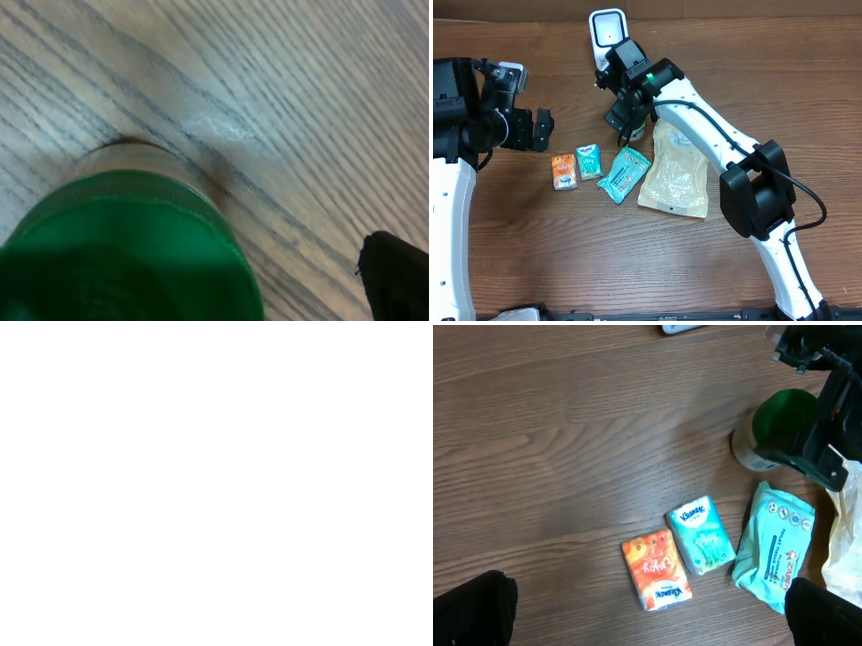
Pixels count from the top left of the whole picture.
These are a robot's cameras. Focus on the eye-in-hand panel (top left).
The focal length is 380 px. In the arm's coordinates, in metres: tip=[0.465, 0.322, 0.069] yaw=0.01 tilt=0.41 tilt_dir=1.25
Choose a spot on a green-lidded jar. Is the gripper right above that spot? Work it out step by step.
Green-lidded jar: at (120, 251)
Where the gripper would land: (183, 249)
Gap right in the image: about -0.015 m
Gap up in the image: about 0.009 m
Image right, in the arm's axes = (cos(yaw), sin(yaw)) = (cos(0.01), sin(0.01)) = (1.000, 0.010)
Image up, in the arm's axes = (-sin(yaw), cos(yaw)) = (-0.010, 1.000)
Move = gap right * image right + gap up * image up = -0.015 * (1.000, 0.010) + 0.009 * (-0.010, 1.000) = (-0.015, 0.009) m
Goal = tip + move = (0.465, 0.322) + (-0.015, 0.009) = (0.450, 0.331) m
Distance to move = sqrt((-0.015)^2 + 0.009^2) = 0.017 m
Lined up (within 0.02 m)? 0.017 < 0.02, so yes
